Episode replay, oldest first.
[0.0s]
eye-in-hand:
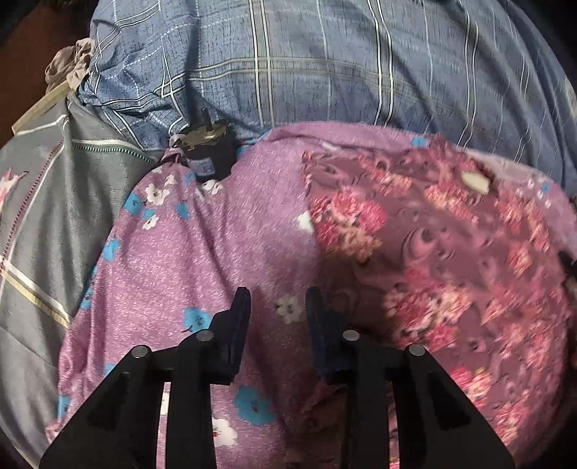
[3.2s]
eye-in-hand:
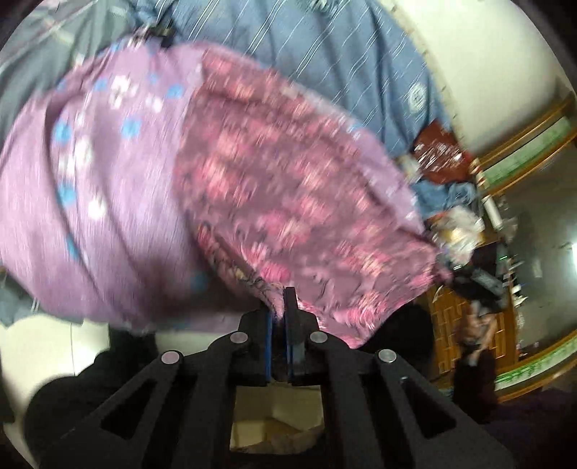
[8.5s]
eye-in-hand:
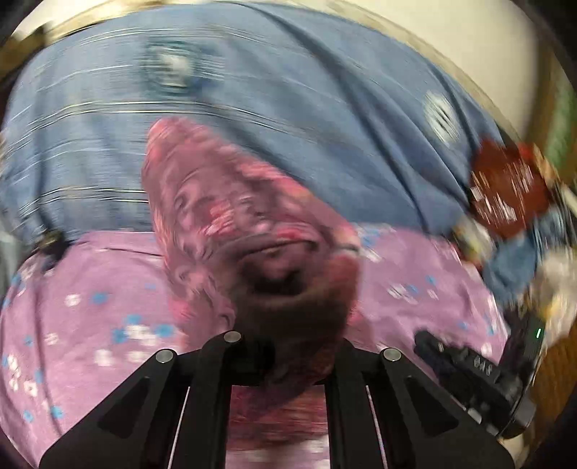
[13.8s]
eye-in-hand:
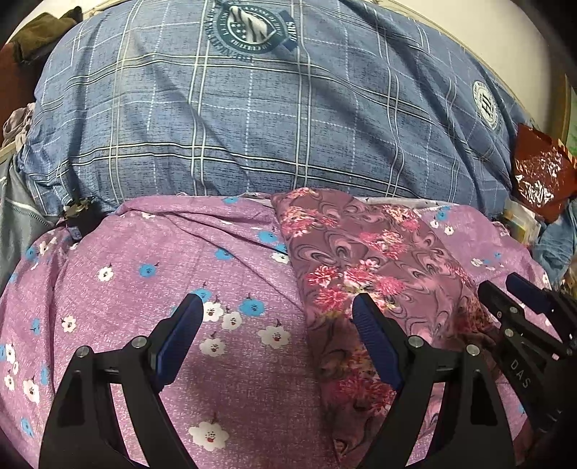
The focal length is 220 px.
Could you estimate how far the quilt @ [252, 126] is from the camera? roughly 10.7 inches
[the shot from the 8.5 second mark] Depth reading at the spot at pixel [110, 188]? roughly 11.1 inches
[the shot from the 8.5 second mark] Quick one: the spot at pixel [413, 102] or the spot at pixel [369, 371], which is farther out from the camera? the spot at pixel [413, 102]
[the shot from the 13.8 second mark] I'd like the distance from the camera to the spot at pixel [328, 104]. roughly 10.6 inches
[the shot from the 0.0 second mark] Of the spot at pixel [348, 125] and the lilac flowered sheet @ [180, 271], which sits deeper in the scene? the spot at pixel [348, 125]
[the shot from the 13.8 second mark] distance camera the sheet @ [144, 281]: roughly 7.6 inches
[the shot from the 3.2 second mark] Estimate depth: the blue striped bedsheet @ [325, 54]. roughly 17.2 inches
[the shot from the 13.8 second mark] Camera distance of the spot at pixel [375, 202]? roughly 12.6 inches
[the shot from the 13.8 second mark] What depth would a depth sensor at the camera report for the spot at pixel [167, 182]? roughly 11.1 inches
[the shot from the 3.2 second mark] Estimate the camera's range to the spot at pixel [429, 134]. roughly 28.0 inches
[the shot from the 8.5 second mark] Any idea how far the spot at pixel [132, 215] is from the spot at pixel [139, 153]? roughly 4.0 inches
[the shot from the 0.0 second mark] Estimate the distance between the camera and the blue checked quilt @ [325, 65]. roughly 7.0 inches
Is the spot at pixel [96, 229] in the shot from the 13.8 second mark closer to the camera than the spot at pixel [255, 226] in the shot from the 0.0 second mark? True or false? false
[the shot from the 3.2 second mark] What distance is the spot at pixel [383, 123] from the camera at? roughly 25.6 inches
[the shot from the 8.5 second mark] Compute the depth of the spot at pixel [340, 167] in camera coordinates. roughly 13.7 inches
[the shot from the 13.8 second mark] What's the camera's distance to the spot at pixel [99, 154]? roughly 9.7 inches
